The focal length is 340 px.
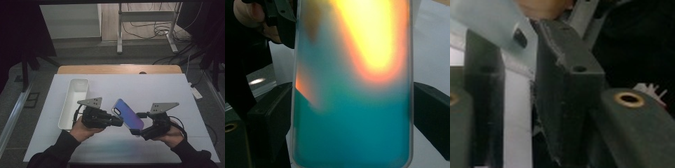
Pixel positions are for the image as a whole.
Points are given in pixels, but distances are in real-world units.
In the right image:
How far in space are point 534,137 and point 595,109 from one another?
26.9cm

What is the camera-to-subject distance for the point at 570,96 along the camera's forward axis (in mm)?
85

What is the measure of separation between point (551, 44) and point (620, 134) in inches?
1.38

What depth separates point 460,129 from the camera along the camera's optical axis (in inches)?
2.70

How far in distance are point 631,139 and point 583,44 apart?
0.119 ft

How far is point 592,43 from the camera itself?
0.535 feet

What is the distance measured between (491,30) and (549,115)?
1.19 inches

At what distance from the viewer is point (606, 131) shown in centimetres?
7.9

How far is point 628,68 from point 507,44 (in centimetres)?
25.9

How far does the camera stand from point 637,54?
0.342 m

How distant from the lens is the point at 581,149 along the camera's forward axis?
0.092 meters

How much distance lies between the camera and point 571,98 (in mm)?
86

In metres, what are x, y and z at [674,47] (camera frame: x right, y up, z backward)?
(0.104, 0.035, -0.353)

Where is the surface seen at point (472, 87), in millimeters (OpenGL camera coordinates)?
(-23, -1, -86)

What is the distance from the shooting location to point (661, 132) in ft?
0.243

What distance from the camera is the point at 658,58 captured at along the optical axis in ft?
1.160

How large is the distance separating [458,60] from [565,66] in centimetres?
31.2

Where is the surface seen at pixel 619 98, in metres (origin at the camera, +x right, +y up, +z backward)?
(0.013, -0.003, -0.085)
